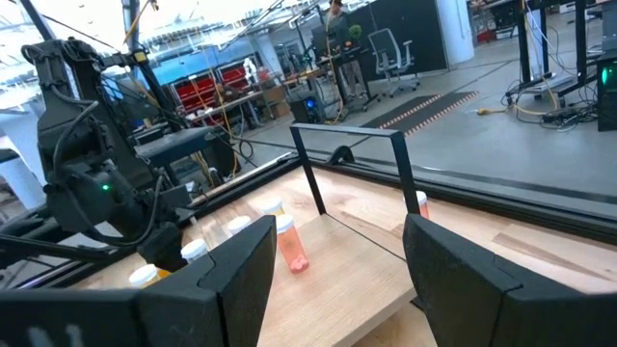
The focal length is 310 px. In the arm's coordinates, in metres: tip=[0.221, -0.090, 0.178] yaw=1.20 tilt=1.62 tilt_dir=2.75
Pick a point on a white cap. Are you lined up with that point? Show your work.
White cap: at (145, 274)
Spot straight below the gripper: below the image
Error right in the image: about -0.245 m
Error up in the image: about 0.208 m
Image right, in the arm's axes = (cos(yaw), sin(yaw)) = (cos(1.20), sin(1.20)) = (0.362, 0.932)
Image up, in the arm's axes = (-sin(yaw), cos(yaw)) = (-0.932, 0.362)
Move = error right * image right + error up * image up = -0.245 * (0.362, 0.932) + 0.208 * (-0.932, 0.362) = (-0.283, -0.153) m
New position = tip + move = (0.221, -0.090) + (-0.283, -0.153) = (-0.062, -0.243) m
Length of the move = sqrt((-0.283)^2 + (-0.153)^2) = 0.322 m
Lined up (within 0.02 m)? 0.322 >= 0.02, so no
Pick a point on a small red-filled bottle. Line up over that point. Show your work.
Small red-filled bottle: at (287, 239)
Spot straight below the gripper: below the image
Error right in the image: about -0.070 m
Error up in the image: about 0.210 m
Image right, in the arm's axes = (cos(yaw), sin(yaw)) = (cos(1.20), sin(1.20)) = (0.362, 0.932)
Image up, in the arm's axes = (-sin(yaw), cos(yaw)) = (-0.932, 0.362)
Move = error right * image right + error up * image up = -0.070 * (0.362, 0.932) + 0.210 * (-0.932, 0.362) = (-0.221, 0.011) m
New position = tip + move = (0.221, -0.090) + (-0.221, 0.011) = (0.000, -0.079) m
Length of the move = sqrt((-0.221)^2 + 0.011^2) = 0.221 m
Lined up before the move (within 0.02 m)? 0.221 >= 0.02, so no
